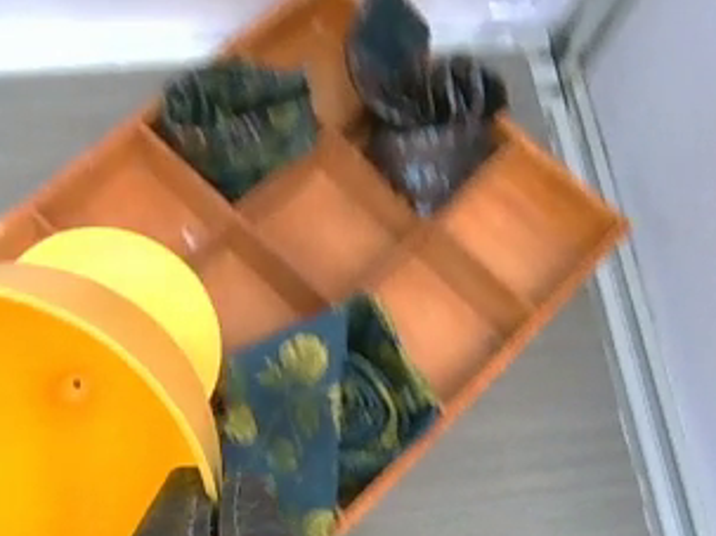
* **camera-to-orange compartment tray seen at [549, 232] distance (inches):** 24.7
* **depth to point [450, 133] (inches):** 21.8
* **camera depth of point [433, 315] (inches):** 23.3
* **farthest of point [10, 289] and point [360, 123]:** point [360, 123]
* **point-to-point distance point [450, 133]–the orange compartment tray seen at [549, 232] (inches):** 4.5
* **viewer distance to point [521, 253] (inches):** 24.5
